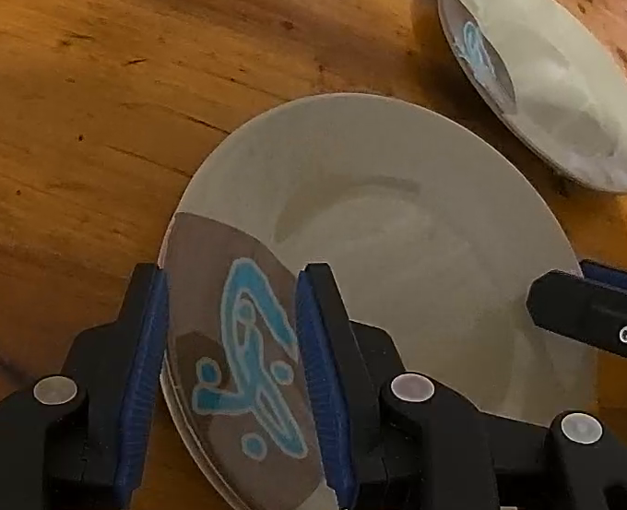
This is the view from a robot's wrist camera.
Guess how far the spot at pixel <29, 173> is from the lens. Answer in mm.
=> About 152 millimetres
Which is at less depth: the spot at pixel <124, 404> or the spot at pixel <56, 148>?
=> The spot at pixel <124, 404>
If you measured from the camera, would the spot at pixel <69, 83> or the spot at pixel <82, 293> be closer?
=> The spot at pixel <82, 293>
